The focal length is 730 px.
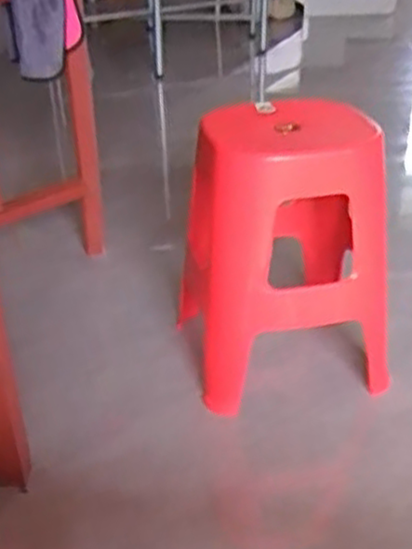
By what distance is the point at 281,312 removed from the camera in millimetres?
1268

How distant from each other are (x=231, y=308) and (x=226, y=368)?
108 millimetres

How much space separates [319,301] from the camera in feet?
4.137

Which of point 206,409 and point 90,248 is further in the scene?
point 90,248

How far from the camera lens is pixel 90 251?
190.8 centimetres

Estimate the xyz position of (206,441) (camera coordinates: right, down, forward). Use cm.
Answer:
(0.0, 29.5, 126.2)

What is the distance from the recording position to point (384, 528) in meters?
1.071

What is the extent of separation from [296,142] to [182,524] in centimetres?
66.9

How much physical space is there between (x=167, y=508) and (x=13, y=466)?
0.263 metres

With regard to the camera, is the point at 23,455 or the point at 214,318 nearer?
the point at 23,455

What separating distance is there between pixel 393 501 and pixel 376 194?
494 millimetres

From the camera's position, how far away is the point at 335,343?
146.7cm

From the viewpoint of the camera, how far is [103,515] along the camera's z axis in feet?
3.657

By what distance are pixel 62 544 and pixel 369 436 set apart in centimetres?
56.2

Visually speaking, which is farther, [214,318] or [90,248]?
[90,248]

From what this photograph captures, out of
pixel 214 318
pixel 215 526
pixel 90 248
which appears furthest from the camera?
pixel 90 248

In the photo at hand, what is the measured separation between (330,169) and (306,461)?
18.92 inches

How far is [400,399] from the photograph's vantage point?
1.347m

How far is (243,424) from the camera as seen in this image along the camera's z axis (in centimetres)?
129.9

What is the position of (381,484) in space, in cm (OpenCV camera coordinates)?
(28.5, 34.1, 116.2)

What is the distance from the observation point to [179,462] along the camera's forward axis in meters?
1.221

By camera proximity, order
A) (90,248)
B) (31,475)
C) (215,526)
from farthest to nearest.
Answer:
1. (90,248)
2. (31,475)
3. (215,526)

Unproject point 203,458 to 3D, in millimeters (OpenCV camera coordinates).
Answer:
(-5, 316, 1224)
